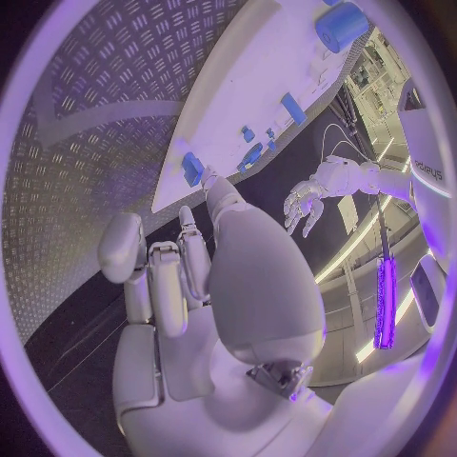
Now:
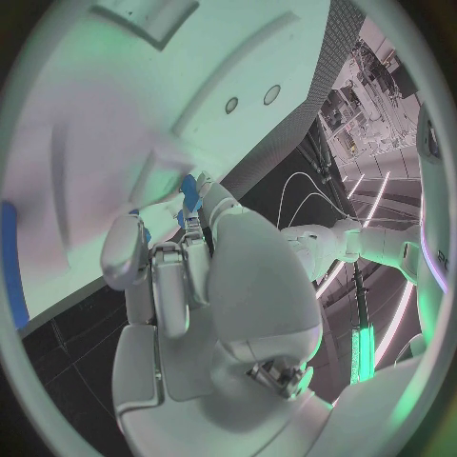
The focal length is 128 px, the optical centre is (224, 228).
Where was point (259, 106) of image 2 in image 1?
[319, 88]
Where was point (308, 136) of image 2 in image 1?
[337, 97]
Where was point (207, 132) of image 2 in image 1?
[304, 98]
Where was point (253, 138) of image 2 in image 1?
[311, 101]
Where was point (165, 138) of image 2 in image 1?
[296, 97]
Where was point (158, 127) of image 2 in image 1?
[297, 94]
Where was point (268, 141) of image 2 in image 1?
[315, 102]
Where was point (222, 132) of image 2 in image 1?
[306, 98]
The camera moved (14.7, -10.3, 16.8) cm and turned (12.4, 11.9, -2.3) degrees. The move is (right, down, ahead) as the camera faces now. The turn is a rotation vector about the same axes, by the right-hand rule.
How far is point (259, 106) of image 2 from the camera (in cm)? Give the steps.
In image 1: (319, 88)
Lens distortion: too large to triangulate
Estimated depth ≈ 10.5 cm
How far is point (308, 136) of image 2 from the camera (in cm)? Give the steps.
In image 1: (337, 97)
Lens distortion: too large to triangulate
Estimated depth ≈ 54.8 cm
